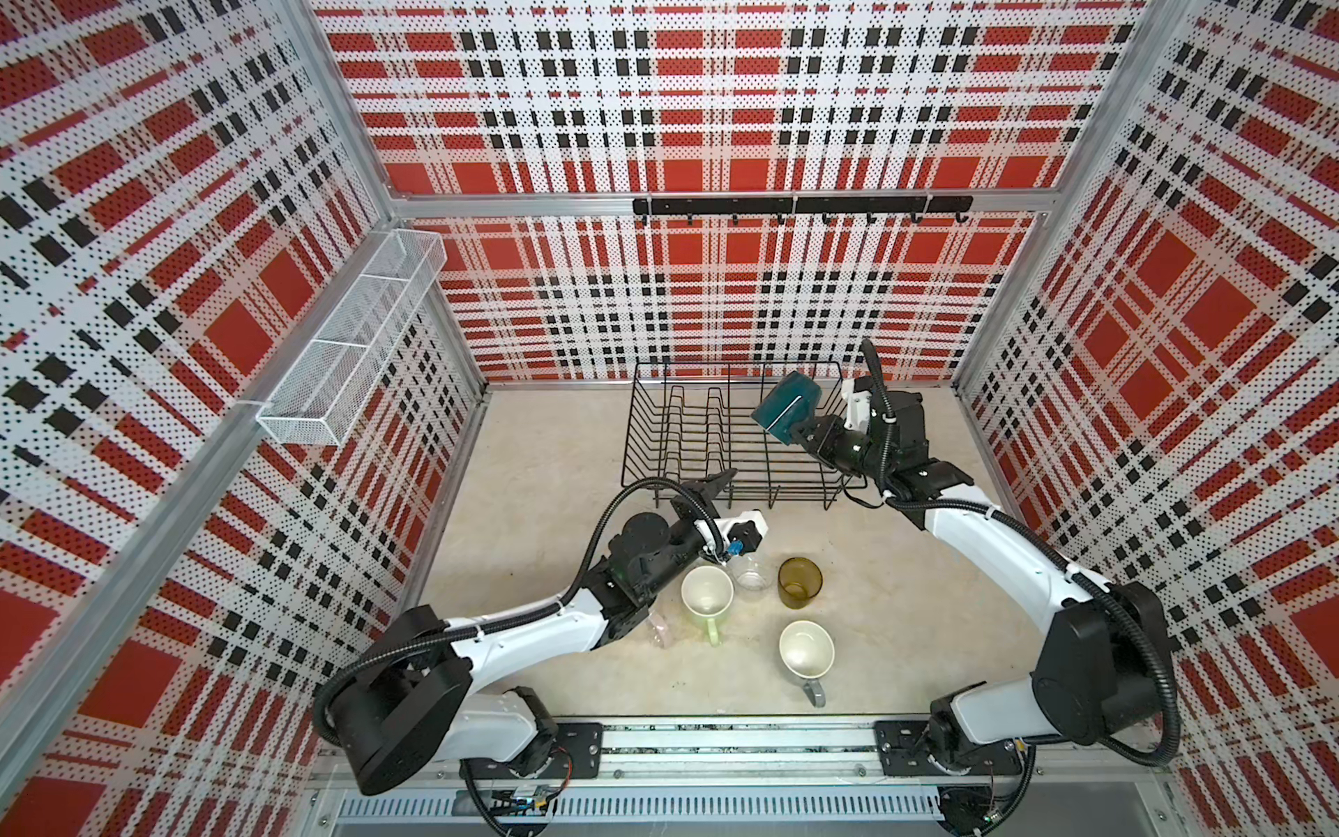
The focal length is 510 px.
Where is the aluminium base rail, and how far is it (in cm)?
(658, 773), 74.6 cm
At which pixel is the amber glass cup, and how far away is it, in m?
(800, 580), 0.901 m
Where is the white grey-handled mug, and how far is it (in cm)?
(807, 649), 85.1 cm
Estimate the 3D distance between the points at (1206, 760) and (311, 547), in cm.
127.1
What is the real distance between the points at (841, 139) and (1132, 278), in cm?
50.2
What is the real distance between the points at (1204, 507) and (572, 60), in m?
1.080
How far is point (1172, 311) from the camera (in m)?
0.719
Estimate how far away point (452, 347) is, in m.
1.139
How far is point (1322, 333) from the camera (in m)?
0.547
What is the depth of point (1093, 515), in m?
0.869
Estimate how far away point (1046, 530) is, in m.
0.987
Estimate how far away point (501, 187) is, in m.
0.904
